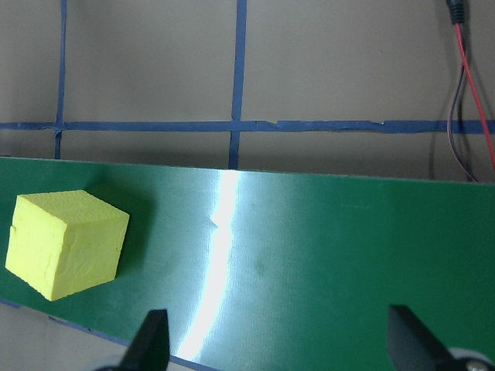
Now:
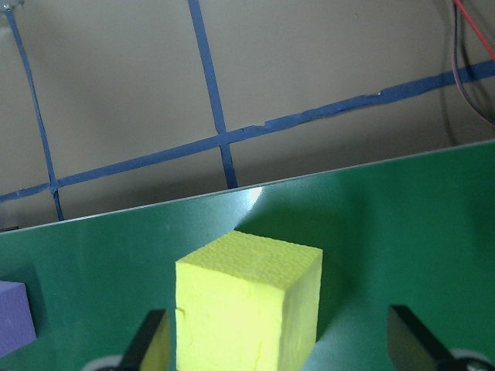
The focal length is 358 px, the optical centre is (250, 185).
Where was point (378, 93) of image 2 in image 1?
[382, 122]
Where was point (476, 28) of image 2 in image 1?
[475, 91]
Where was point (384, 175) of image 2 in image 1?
[372, 189]
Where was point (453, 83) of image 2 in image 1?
[445, 131]
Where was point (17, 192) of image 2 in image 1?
[18, 124]
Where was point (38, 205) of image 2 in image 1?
[37, 141]
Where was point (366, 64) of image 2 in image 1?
[378, 95]
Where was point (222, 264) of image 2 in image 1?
moved
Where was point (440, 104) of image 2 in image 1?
[430, 145]
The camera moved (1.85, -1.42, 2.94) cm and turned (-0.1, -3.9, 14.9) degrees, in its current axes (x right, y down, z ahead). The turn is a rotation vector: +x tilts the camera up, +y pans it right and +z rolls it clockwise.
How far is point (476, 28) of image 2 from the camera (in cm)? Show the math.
Match in image 1: (475, 91)
Lens distortion: small
Corrected for the turn = (475, 91) rotated by (0.1, 3.9, -14.9) degrees = (476, 26)
Shift in y = 26 − 28 = -2 px, too small to triangulate
Depth ≈ 21.3 cm
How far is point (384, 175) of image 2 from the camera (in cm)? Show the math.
Match in image 1: (372, 189)
Lens distortion: small
Corrected for the turn = (372, 189) rotated by (0.1, 3.9, -14.9) degrees = (396, 153)
Shift in y = 153 − 175 = -22 px
Pixels from centre = 153 − 185 = -32 px
Depth = (focal length × move down − pixels from centre × move ahead) ÷ shift = (358 × (-1.42) − (-32) × 2.94) ÷ (-22) = (-508.36 − (-94.08)) ÷ (-22) = -414.28 ÷ (-22) = 18.8 cm
